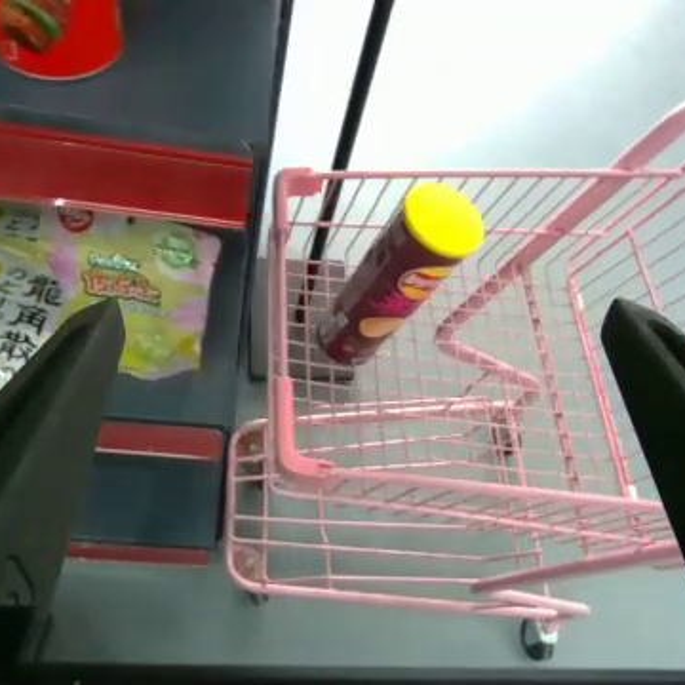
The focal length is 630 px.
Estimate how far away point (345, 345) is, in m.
0.617
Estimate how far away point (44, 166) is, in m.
0.318
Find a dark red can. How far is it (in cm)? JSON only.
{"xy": [430, 238], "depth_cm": 48.3}
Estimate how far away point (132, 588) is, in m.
1.070
